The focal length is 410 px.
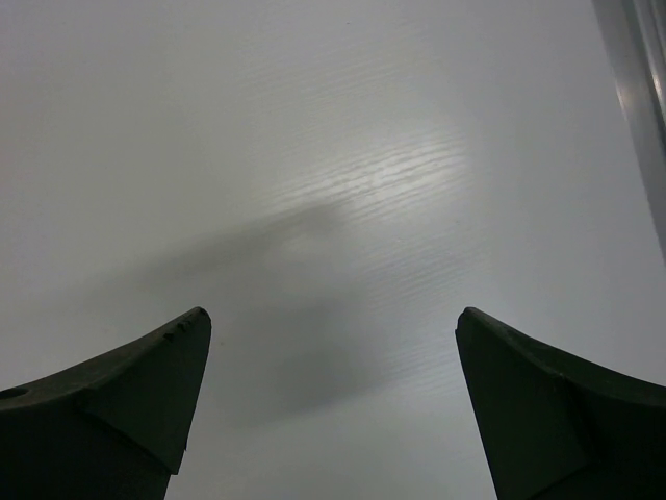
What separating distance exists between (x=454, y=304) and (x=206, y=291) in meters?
0.167

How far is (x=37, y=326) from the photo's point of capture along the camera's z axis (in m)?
0.268

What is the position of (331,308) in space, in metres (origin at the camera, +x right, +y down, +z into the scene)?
(-0.004, 0.038, 0.275)

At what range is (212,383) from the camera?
27.6 centimetres

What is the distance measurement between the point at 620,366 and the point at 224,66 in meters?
0.340

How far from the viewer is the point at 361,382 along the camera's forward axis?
281 mm

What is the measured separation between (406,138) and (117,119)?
18.6cm

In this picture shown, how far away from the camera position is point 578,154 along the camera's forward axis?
273 mm

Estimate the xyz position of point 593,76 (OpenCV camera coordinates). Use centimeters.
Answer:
(17.0, -11.7, 26.9)

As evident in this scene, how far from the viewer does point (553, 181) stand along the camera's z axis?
0.898ft

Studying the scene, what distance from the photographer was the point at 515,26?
264mm

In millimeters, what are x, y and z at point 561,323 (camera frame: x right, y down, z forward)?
(156, 49, 284)

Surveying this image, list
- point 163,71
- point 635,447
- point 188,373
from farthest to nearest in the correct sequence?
point 163,71 > point 188,373 > point 635,447

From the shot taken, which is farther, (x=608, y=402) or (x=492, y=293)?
(x=492, y=293)

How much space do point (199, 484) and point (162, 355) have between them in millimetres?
228

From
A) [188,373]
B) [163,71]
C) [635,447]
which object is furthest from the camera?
[163,71]

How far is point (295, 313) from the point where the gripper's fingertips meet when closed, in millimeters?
129

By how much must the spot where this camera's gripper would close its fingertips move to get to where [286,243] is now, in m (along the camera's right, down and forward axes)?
(-0.032, -0.030, 0.121)

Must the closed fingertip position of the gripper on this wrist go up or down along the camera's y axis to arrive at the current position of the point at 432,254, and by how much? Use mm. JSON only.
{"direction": "up", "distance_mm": 22}

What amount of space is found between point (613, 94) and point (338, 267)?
0.217 metres

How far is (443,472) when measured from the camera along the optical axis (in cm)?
29.0

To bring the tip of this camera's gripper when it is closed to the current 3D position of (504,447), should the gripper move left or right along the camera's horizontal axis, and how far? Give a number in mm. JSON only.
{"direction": "right", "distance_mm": 46}

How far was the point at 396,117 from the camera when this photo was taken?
0.265 meters

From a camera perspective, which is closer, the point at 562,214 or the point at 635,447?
the point at 635,447

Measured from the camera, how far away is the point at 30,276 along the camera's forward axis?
265mm

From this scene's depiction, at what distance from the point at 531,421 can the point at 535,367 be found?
13 mm

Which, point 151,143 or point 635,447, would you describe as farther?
point 151,143
